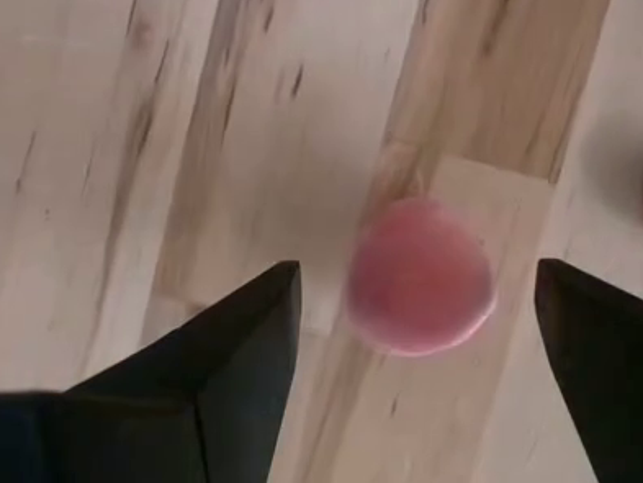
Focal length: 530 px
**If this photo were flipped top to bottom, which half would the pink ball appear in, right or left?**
Right.

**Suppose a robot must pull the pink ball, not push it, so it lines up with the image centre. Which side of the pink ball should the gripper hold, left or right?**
Left.

